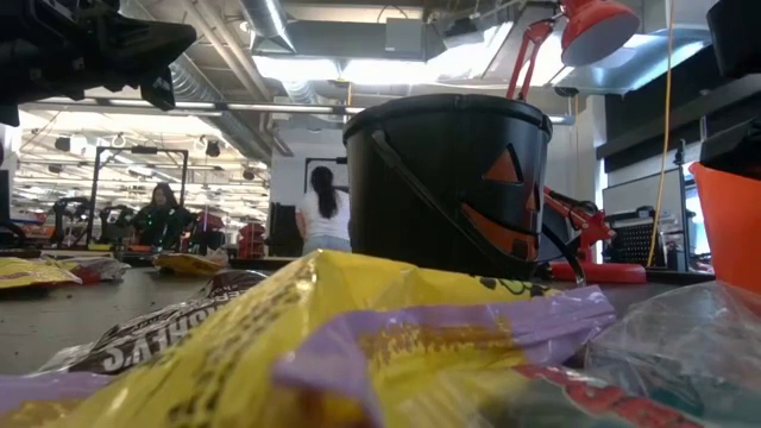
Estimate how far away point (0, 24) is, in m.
0.37
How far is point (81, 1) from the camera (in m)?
0.37
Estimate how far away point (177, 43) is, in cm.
37.7
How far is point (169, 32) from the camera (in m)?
0.37
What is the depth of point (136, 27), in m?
0.37
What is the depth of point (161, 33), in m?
0.37
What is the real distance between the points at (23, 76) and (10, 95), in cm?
3.1
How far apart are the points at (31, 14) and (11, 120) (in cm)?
16.2
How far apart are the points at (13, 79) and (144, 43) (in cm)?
12.7
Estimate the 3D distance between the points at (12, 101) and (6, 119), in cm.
1.9
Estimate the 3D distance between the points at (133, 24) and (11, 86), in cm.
13.2
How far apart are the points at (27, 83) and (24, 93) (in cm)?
1.5
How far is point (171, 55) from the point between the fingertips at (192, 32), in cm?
3.0
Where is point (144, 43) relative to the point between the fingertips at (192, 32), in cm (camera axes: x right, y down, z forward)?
-3.7, 1.7, -1.6
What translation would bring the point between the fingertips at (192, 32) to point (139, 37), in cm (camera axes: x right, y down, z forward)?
-4.4, 1.0, -1.3
